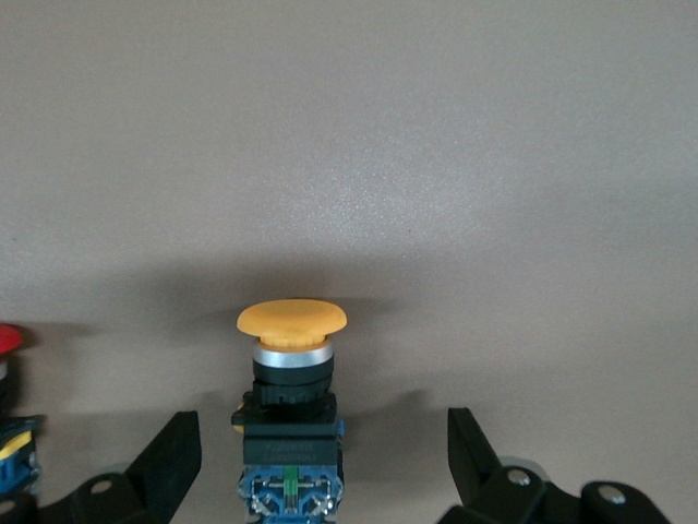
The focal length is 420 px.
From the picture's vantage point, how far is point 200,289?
0.172 meters

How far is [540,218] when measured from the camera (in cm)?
17.7

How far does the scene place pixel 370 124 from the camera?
0.562ft

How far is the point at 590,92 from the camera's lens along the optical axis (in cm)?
17.5

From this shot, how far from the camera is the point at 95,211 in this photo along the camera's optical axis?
0.551 ft

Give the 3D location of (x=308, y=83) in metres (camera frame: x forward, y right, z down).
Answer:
(0.169, -0.017, -0.072)

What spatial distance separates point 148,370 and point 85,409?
3.1 cm

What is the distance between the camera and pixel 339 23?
6.63 inches

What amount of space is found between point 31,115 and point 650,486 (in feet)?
0.997

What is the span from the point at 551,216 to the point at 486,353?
0.064 metres

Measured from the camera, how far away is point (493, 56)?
0.565ft

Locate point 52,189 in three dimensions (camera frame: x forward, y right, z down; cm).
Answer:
(16.6, -11.9, -3.0)

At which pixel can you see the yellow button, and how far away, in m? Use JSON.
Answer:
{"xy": [291, 319], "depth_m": 0.155}

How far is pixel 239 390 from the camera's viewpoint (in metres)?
0.176

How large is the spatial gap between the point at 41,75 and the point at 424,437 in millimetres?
213
